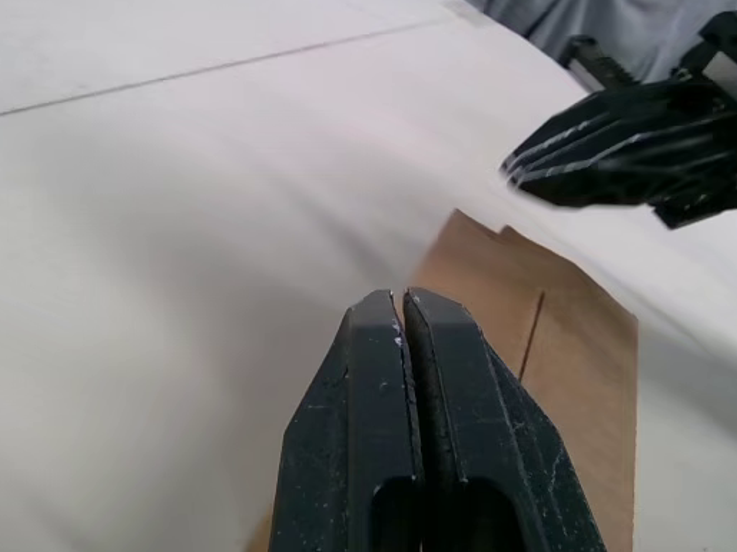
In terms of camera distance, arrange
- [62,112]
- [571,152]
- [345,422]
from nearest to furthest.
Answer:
[345,422] < [571,152] < [62,112]

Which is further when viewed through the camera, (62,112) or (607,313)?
(62,112)

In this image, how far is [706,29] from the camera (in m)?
0.185

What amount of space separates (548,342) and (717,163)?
0.224ft

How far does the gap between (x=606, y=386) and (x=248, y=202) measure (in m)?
0.158

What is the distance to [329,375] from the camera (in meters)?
0.071

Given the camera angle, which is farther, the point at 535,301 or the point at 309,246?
the point at 309,246

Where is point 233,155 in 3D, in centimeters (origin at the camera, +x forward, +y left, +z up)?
(25.9, 6.3, 5.6)

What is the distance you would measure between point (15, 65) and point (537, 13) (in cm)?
77.8

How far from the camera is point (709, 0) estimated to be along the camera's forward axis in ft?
2.705

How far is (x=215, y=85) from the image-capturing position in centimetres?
29.1

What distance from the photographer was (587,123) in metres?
0.143

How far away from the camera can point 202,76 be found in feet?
0.958

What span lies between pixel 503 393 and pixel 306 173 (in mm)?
218

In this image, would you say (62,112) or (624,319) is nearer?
(624,319)

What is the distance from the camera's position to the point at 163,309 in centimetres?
18.4

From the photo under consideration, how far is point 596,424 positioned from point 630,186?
6.0 cm

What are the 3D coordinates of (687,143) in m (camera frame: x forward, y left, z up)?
(0.147, -0.082, 0.034)

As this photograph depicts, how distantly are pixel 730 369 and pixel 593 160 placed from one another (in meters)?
0.241

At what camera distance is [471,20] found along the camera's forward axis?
58.2 cm

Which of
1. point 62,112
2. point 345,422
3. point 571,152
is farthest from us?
point 62,112

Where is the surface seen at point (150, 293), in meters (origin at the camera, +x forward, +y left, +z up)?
(0.186, 0.073, -0.006)

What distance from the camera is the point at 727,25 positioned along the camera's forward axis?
18.0cm
